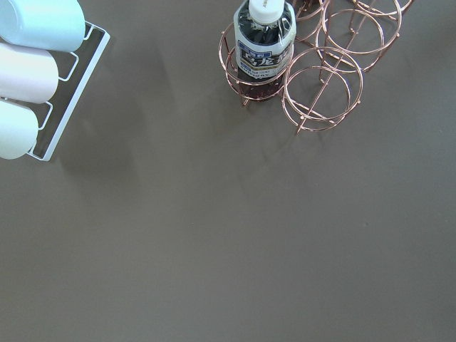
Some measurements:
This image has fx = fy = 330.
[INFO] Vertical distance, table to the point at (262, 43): 18 centimetres.
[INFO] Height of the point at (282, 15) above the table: 19 centimetres.
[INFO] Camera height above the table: 48 centimetres.
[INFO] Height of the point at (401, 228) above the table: 0 centimetres.
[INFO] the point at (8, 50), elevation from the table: 14 centimetres.
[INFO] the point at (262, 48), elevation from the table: 18 centimetres.
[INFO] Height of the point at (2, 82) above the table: 13 centimetres.
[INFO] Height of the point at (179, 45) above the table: 0 centimetres.
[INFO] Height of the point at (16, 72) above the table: 12 centimetres.
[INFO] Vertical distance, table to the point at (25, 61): 12 centimetres.
